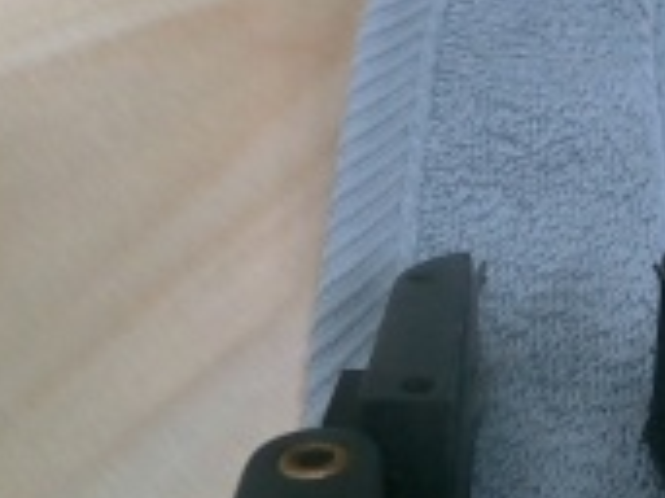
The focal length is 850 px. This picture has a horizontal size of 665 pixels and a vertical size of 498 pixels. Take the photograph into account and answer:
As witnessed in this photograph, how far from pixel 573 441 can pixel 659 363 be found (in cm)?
1.3

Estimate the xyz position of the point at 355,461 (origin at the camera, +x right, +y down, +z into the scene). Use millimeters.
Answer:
(2, 18, 70)

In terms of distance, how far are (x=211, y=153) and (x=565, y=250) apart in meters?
0.057

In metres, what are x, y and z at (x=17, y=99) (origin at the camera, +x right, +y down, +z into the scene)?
(-0.046, -0.022, 0.138)

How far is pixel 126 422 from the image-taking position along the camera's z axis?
112 mm

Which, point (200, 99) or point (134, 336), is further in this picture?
point (200, 99)

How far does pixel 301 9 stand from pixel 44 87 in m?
0.044

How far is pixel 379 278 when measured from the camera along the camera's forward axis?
0.352ft

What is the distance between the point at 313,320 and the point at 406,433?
41 millimetres

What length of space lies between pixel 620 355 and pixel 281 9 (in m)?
0.087

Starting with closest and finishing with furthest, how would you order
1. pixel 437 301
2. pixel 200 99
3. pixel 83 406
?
pixel 437 301 → pixel 83 406 → pixel 200 99

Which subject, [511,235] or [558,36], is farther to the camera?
[558,36]

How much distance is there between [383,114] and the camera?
12.6 centimetres

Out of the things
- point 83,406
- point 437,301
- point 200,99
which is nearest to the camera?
point 437,301

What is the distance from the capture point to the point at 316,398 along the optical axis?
0.368 ft

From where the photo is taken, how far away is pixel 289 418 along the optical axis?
115 mm

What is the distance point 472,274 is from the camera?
3.87 inches

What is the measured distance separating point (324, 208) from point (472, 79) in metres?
0.035

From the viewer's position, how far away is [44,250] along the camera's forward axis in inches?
4.90

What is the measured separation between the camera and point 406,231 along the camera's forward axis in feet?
0.370

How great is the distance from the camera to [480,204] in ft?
0.386

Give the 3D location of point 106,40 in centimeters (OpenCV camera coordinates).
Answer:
(-3.5, -3.3, 14.5)
